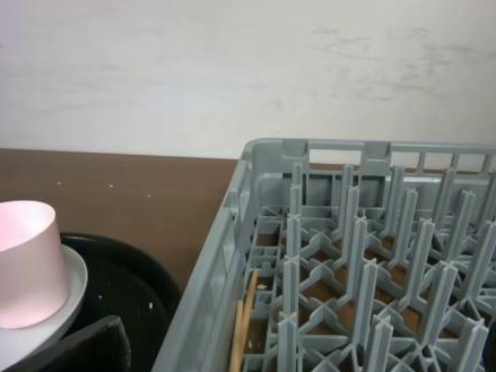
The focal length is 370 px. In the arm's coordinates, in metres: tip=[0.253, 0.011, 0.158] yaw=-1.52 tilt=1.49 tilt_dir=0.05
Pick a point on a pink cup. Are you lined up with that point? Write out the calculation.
Pink cup: at (3, 264)
Where the gripper would land, going straight down: below the picture
Offset right in the picture: about -0.207 m
Offset up in the picture: about 0.134 m
Picture right, in the arm's axes = (cos(yaw), sin(yaw)) = (cos(-1.52), sin(-1.52)) = (0.051, -0.999)
Picture up, in the arm's axes = (-sin(yaw), cos(yaw)) = (0.999, 0.051)
Move = offset right * picture right + offset up * picture up = -0.207 * (0.051, -0.999) + 0.134 * (0.999, 0.051) = (0.123, 0.214) m
Target = tip + move = (0.253, 0.011) + (0.123, 0.214) = (0.376, 0.225) m
Distance to move = sqrt(0.123^2 + 0.214^2) = 0.247 m
Lined up (within 0.02 m)? 0.247 >= 0.02, so no
